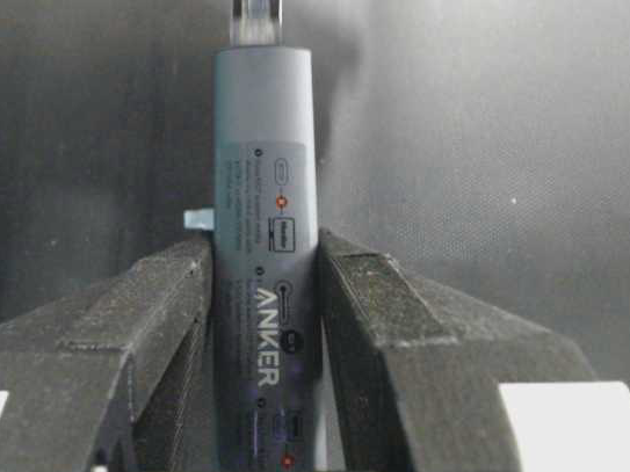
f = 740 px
Between the hub located at (262, 176) and pixel (440, 181), the greater distance from the camera belongs to pixel (440, 181).
Measured from the camera, the farther of pixel (248, 224) and pixel (64, 50) is pixel (64, 50).
Of the two, pixel (287, 415) and pixel (106, 5), the farther is pixel (106, 5).
